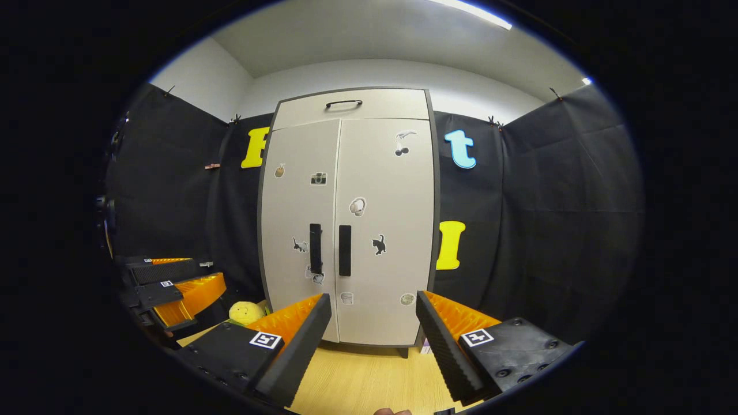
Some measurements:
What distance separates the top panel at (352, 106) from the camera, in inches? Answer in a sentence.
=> The depth of the top panel at (352, 106) is 19.7 in.
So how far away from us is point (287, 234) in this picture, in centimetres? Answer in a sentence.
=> The estimated depth of point (287, 234) from the camera is 48.4 cm.
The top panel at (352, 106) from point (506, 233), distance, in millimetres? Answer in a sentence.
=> In the real scene, the top panel at (352, 106) and point (506, 233) are separated by 1102 mm, point to point.
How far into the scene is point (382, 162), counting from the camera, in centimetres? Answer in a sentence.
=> Looking through the camera, point (382, 162) is about 47.1 cm away.
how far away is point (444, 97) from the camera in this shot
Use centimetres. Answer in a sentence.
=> From the lens, point (444, 97) is about 107.6 cm away.
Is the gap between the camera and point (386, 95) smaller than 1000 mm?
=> Yes.
